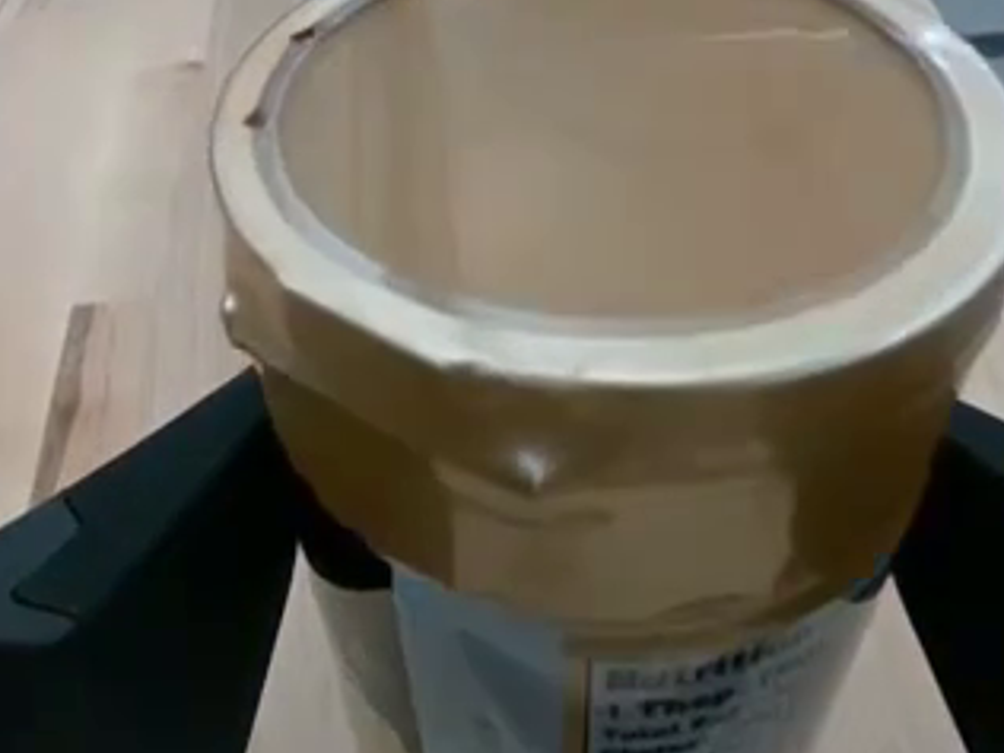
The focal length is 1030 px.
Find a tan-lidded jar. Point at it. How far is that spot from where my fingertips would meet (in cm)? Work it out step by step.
Where the fingertips would meet: pixel (596, 416), depth ≈ 10.9 cm
Tan-lidded jar: pixel (624, 169), depth ≈ 9.2 cm
Forward = object depth - fingertip depth = 9.2 - 10.9 = -1.7 cm
Right of the fingertips ≈ 0.1 cm
Down from the fingertips ≈ -2.5 cm
Distance = sqrt(forward^2 + right^2 + down^2) = sqrt((-1.7)^2 + 0.1^2 + (-2.5)^2) = 3.0 cm
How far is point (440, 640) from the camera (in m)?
0.080
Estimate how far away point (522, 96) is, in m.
0.093
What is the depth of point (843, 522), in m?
0.072
